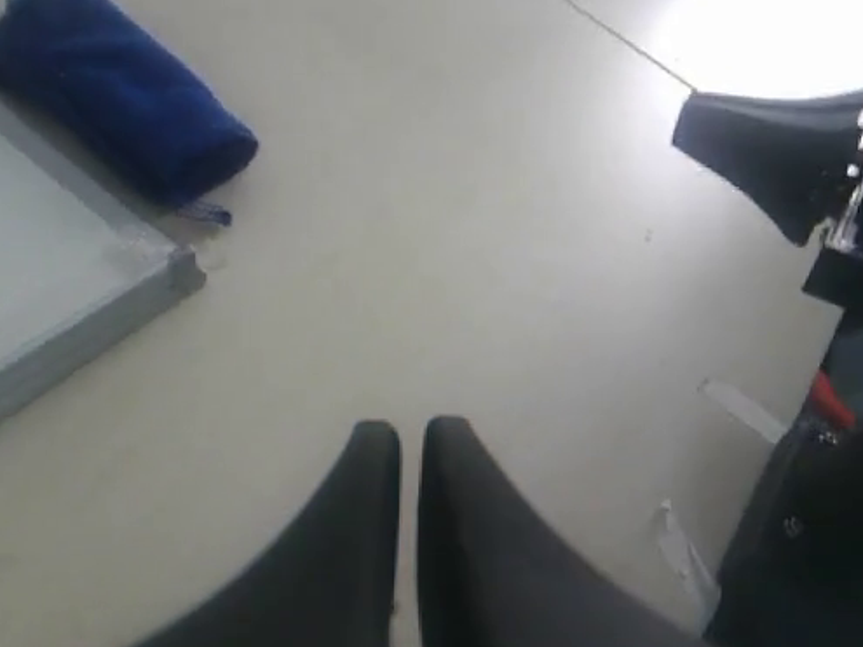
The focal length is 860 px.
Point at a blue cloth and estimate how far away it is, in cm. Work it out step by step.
Pixel: (67, 53)
Endpoints: (6, 9), (233, 174)
Size in pixels = √((233 − 6)² + (174 − 9)²) = 281 px
True size ≈ 14.9 cm
Distance = focal length × true size / size in pixels = 860 × 14.9 / 281 = 45.6 cm
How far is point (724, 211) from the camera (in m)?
0.63
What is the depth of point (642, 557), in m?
0.42
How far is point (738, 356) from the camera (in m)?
0.54
